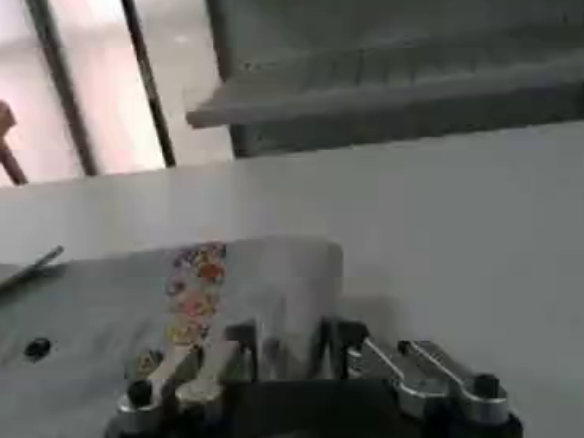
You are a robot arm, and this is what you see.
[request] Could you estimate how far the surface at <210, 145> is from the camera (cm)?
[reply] about 178.0 cm
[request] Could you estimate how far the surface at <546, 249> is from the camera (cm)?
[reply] about 32.4 cm
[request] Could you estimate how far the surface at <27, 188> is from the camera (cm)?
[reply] about 62.8 cm
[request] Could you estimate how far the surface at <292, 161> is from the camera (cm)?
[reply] about 55.3 cm
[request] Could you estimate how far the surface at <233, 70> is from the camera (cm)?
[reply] about 144.6 cm
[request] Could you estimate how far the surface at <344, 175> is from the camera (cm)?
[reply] about 48.8 cm
